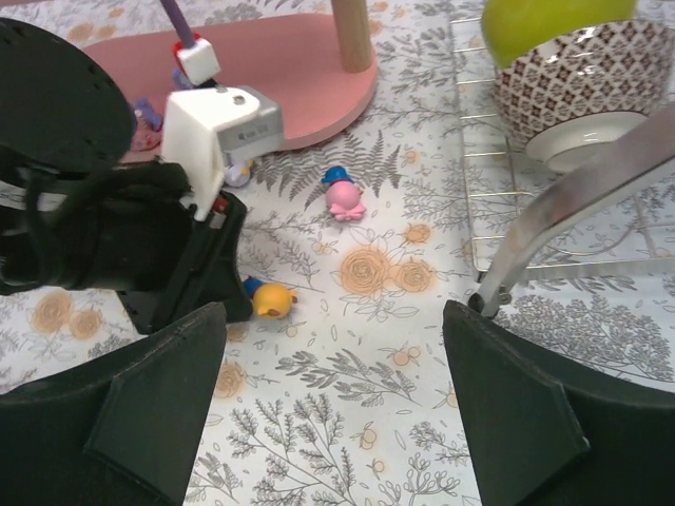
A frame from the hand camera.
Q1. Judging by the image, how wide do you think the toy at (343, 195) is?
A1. Just about 0.031 m.

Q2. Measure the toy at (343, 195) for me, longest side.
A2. About 0.051 m, I think.

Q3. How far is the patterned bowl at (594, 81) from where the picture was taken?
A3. Approximately 0.245 m.

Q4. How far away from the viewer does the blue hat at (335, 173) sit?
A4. It's 0.366 m away.

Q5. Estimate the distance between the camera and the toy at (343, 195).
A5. Depth: 0.351 m.

